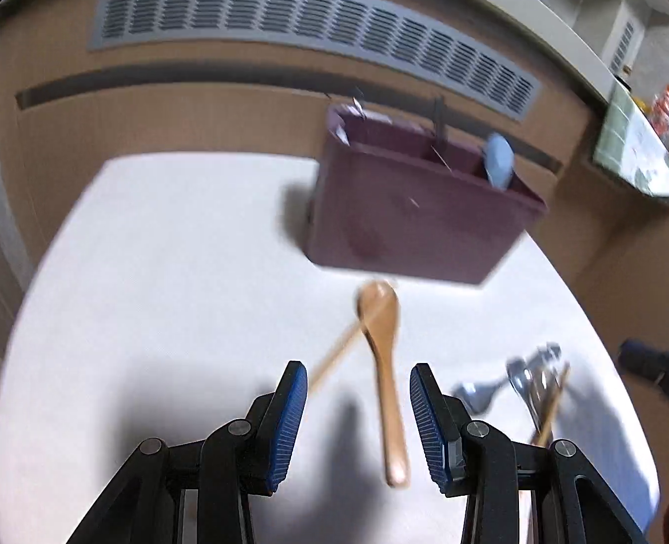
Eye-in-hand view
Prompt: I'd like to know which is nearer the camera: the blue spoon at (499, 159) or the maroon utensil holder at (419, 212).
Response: maroon utensil holder

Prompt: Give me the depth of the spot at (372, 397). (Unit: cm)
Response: 17.0

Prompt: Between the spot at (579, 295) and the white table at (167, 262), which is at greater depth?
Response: spot at (579, 295)

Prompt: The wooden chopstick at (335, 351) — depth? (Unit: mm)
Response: 187

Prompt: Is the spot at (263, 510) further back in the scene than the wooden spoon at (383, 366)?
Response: No.

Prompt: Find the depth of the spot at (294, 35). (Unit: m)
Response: 0.249

